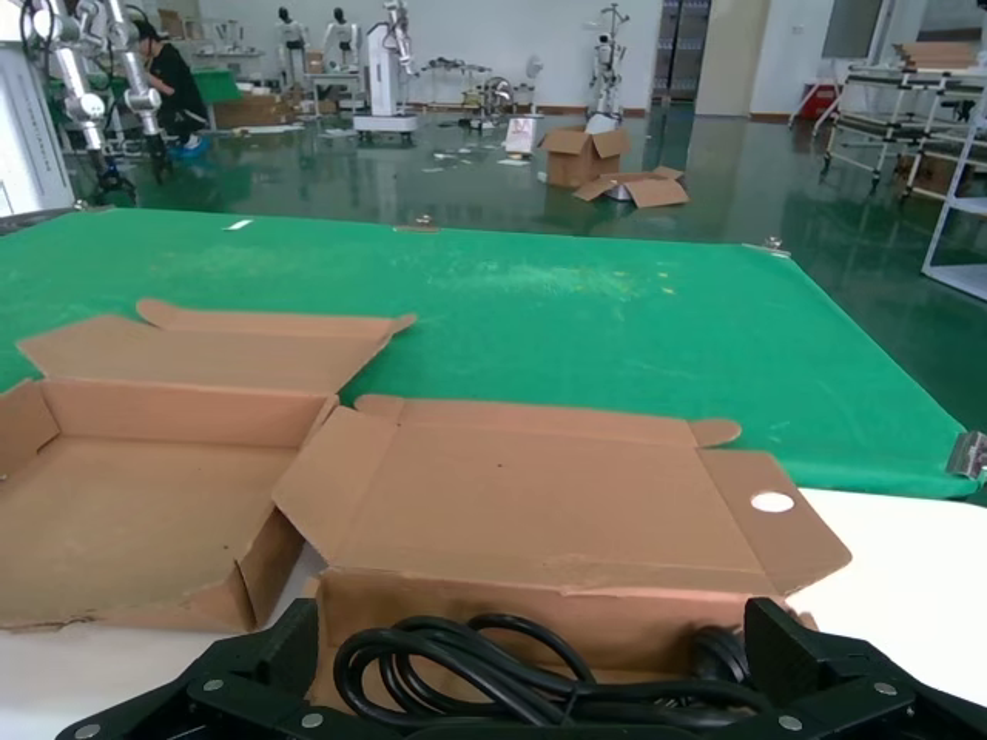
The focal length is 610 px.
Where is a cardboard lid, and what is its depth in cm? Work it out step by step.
Pixel: (571, 500)
Endpoints: (282, 477), (819, 519)
Apparent span = √((819 - 282)² + (519 - 477)²) = 539 px
Actual span ≈ 31.4 cm
Distance from the camera = focal length × actual span / apparent span = 610 × 31.4 / 539 = 35.5 cm
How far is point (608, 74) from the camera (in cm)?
565.8
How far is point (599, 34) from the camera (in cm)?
580.4
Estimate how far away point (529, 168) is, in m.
4.386
